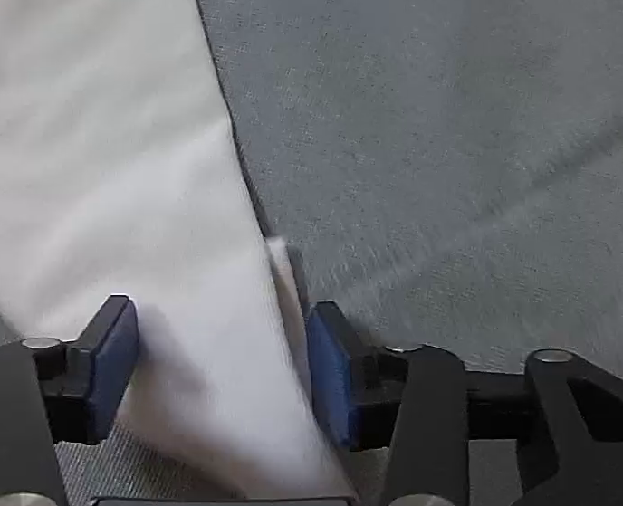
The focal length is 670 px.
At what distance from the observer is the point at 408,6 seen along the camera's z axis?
218 millimetres

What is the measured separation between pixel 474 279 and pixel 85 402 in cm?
12.3

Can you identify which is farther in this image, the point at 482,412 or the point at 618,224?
the point at 618,224

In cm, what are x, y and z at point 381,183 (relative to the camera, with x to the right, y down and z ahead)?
(2.1, -2.0, 19.9)

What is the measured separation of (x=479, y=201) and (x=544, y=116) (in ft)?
0.12

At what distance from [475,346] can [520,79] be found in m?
0.09

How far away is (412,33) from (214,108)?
0.07 m

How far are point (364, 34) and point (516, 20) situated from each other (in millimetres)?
54

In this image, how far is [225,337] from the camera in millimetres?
147

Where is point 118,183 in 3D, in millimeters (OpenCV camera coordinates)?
(-55, -20, 188)

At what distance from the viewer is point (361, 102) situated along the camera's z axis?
20.8 centimetres

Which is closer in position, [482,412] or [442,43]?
[482,412]

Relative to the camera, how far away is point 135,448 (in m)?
0.16

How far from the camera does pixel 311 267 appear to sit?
0.19 m

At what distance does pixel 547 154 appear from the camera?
0.20 metres

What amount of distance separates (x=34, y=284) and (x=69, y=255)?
1.1 cm

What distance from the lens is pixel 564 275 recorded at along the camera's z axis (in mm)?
187

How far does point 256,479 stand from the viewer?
0.454ft

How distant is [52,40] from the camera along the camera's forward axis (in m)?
0.21

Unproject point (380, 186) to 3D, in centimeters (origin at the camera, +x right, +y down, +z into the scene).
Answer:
(2.0, -1.9, 19.8)

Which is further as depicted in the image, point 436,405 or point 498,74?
point 498,74
